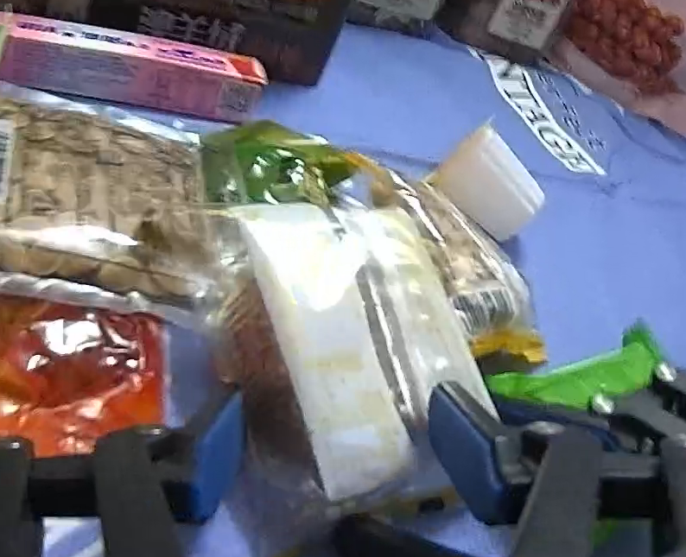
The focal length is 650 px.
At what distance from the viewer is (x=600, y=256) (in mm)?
306

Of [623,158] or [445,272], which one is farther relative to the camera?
[623,158]

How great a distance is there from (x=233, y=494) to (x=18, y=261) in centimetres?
7.9

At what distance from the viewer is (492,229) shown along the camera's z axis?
0.890ft

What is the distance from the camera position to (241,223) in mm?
162

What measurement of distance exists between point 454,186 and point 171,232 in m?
0.131

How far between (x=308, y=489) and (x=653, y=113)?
0.508 meters

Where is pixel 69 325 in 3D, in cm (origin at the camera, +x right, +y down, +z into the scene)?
(-6.9, 1.2, 15.2)

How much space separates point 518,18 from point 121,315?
0.400 meters

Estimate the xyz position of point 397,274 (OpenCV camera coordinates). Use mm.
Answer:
(15, -1, 172)

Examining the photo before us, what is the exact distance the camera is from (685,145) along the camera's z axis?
1.642 ft

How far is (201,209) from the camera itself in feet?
0.625

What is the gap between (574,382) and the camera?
7.38 inches

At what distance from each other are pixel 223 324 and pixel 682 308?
0.833 ft

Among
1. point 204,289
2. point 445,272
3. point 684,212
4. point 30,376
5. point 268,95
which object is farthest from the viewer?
point 684,212

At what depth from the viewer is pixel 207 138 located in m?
0.226

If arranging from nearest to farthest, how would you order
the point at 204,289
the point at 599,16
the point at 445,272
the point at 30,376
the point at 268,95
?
the point at 30,376, the point at 204,289, the point at 445,272, the point at 268,95, the point at 599,16

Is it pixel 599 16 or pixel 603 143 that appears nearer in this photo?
pixel 603 143

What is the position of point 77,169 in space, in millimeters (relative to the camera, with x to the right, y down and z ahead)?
(-79, -32, 177)

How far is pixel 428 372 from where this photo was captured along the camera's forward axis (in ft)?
0.527

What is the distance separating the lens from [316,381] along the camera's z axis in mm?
146

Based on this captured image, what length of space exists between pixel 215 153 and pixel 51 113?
60 millimetres

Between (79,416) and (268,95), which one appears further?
(268,95)
